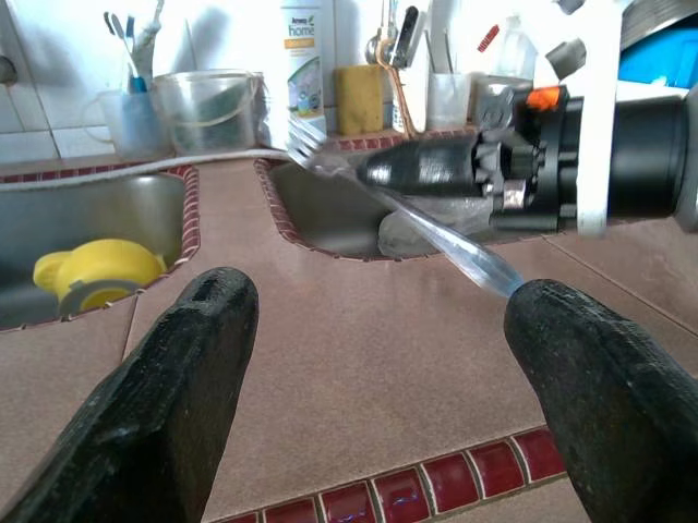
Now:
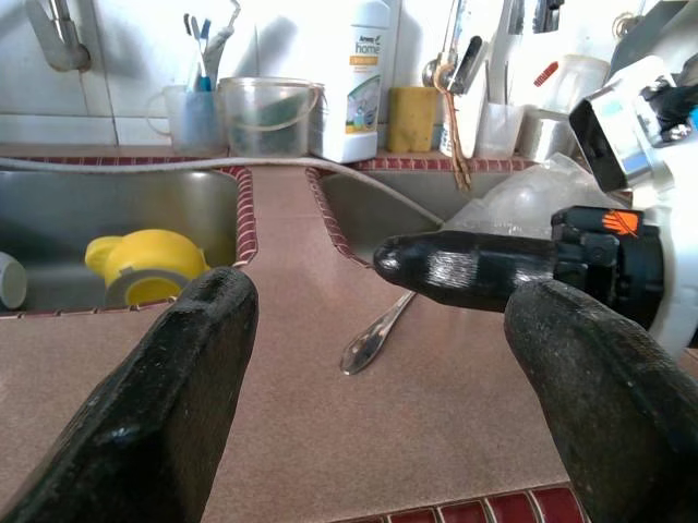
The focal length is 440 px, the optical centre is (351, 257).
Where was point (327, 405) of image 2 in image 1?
[265, 392]
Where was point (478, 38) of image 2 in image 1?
[413, 8]
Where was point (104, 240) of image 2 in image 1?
[51, 256]
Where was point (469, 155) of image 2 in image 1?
[421, 129]
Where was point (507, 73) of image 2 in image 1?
[448, 41]
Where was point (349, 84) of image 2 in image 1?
[287, 69]
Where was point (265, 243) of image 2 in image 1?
[210, 238]
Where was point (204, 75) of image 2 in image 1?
[136, 76]
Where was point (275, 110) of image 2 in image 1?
[214, 104]
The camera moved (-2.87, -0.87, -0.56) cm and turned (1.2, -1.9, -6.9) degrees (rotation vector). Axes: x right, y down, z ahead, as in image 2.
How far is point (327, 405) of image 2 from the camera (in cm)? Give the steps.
Match in image 1: (265, 392)
Lens distortion: small
With the camera's turn undone = (265, 392) rotated by (-1.2, 1.9, 6.9) degrees = (263, 391)
Disparity in x = 263 - 327 = -64 px
Pixels from centre = 263 - 351 = -88 px
Depth = (focal length * move right - pixels from centre * move ahead) / disparity = (440 * (-2.87) - (-88) * (-0.56)) / (-64) = (-1262.8 - 49.28) / (-64) = -1312.08 / (-64) = 20.5 cm
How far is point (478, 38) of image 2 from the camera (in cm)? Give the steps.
Match in image 1: (413, 8)
Lens distortion: small
With the camera's turn undone = (413, 8) rotated by (-1.2, 1.9, 6.9) degrees = (456, 29)
Disparity in x = 456 - 478 = -22 px
Pixels from centre = 456 - 351 = 105 px
Depth = (focal length * move right - pixels from centre * move ahead) / disparity = (440 * (-2.87) - 105 * (-0.56)) / (-22) = (-1262.8 - (-58.8)) / (-22) = -1204 / (-22) = 54.7 cm
